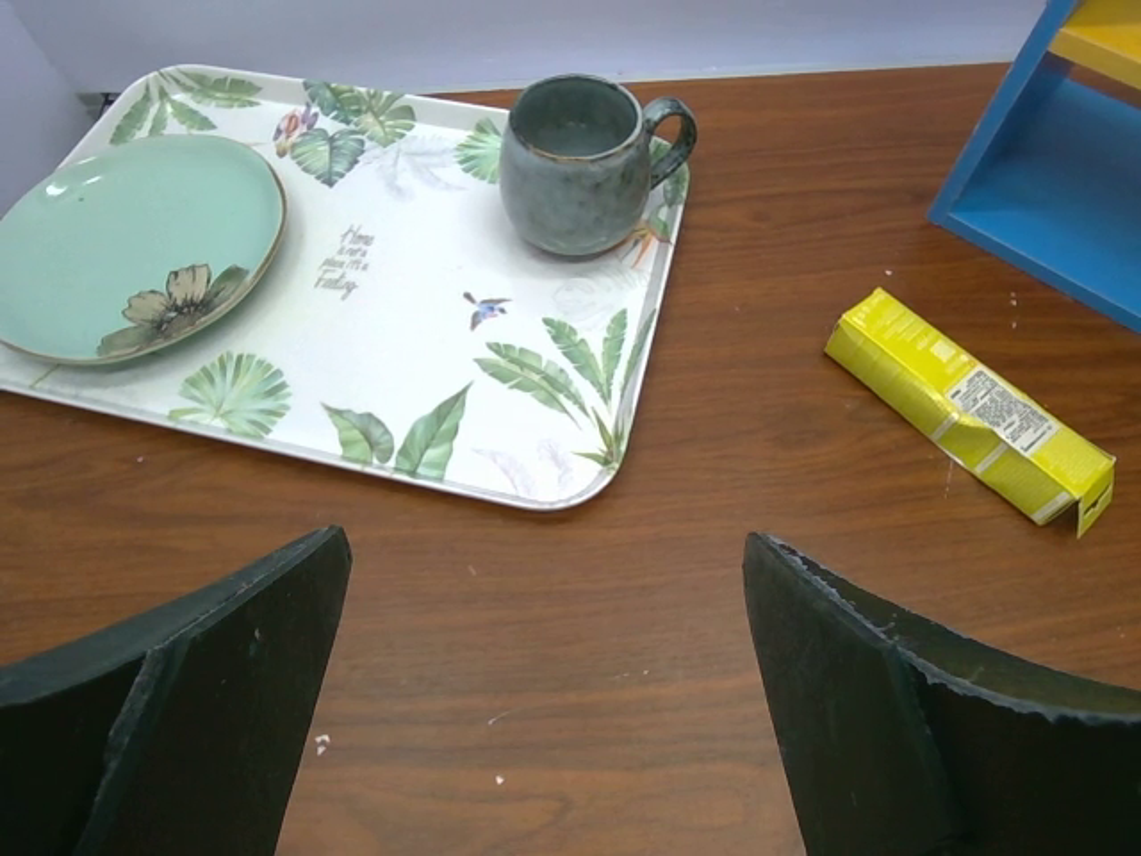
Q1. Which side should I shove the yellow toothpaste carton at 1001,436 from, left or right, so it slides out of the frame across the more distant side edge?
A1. right

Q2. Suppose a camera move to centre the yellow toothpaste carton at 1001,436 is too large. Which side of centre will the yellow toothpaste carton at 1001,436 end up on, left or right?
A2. left

